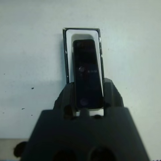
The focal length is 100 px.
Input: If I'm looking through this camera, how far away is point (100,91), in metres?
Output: 0.100
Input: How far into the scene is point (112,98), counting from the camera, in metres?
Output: 0.077
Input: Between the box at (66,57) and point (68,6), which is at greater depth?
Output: point (68,6)
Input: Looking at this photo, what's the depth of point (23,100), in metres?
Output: 0.139
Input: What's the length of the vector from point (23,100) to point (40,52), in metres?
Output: 0.071
